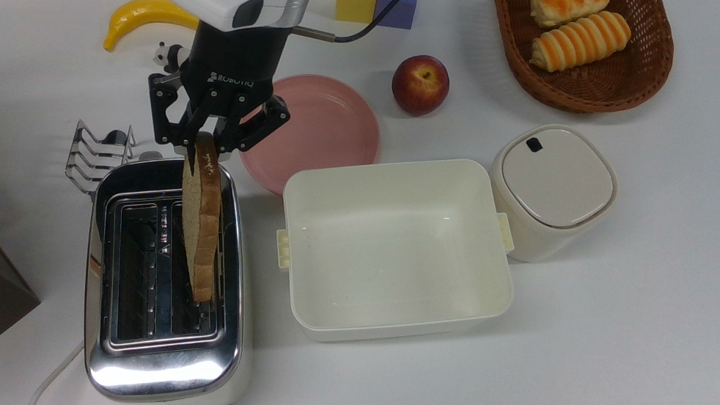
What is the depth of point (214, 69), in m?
0.534
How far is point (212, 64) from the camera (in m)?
0.533
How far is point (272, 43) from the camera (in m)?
0.531
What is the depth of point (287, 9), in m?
0.508
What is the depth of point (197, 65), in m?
0.552
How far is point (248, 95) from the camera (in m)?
0.579
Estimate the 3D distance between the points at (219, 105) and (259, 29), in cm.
8.5
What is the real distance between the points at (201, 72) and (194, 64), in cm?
0.9
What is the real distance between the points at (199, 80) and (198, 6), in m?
0.109
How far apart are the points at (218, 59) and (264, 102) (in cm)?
7.5
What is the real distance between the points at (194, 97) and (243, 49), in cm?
7.3
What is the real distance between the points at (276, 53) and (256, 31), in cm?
2.8
